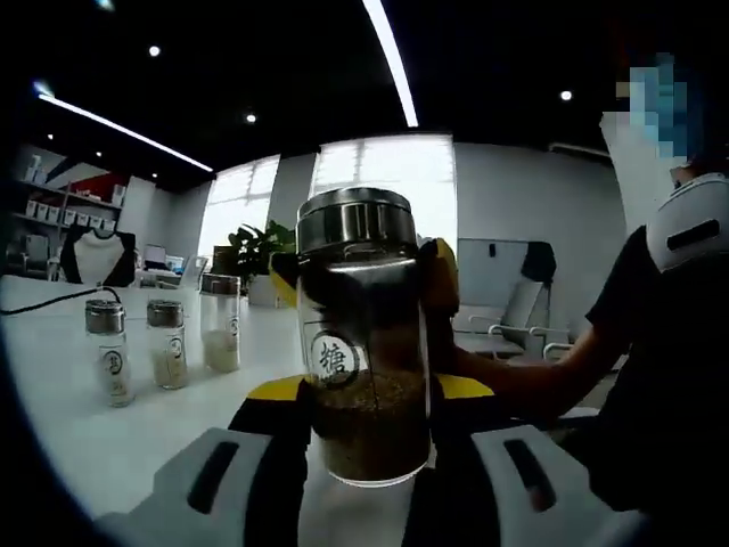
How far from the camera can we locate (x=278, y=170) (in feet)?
9.66

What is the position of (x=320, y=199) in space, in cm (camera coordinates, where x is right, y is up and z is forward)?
(-2.1, 2.9, 9.2)

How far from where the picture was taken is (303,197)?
2.76 meters

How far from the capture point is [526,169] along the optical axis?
2034 millimetres

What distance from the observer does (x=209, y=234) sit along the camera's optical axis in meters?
3.31

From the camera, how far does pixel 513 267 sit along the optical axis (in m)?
1.85

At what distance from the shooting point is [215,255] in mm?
974

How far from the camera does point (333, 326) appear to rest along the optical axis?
85mm

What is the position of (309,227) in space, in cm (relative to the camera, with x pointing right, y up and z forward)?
(-2.5, 1.8, 9.3)

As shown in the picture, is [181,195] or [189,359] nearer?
[189,359]

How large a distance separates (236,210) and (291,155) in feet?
3.93

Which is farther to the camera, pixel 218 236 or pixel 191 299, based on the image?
pixel 218 236

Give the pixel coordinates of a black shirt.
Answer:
(672,376)

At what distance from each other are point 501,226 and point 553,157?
1177 mm

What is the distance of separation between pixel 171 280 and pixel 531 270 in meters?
3.64

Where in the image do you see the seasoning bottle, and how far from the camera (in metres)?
(363, 343), 0.082 metres

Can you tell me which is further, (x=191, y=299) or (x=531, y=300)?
(x=531, y=300)

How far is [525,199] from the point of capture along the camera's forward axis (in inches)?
79.76

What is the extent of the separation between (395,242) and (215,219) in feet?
13.85

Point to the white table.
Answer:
(70, 434)
